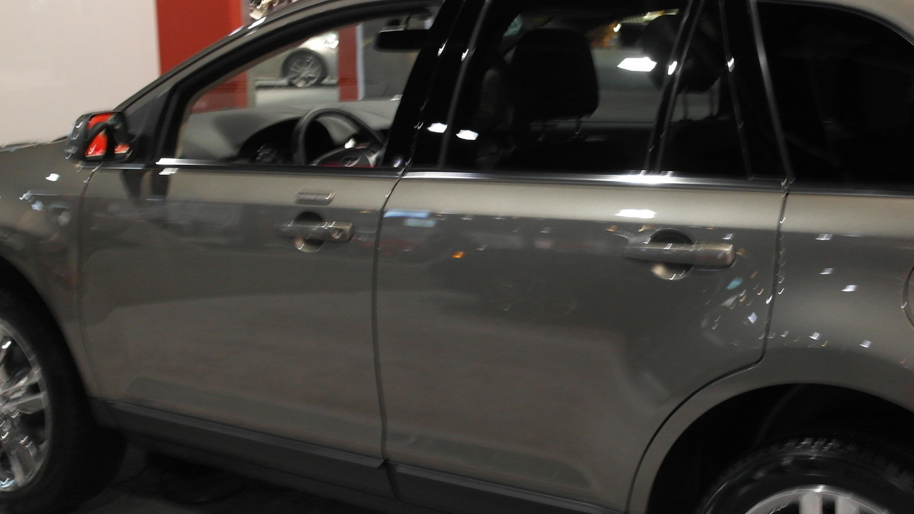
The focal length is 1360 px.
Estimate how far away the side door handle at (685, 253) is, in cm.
274.0
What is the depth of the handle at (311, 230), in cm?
330.0
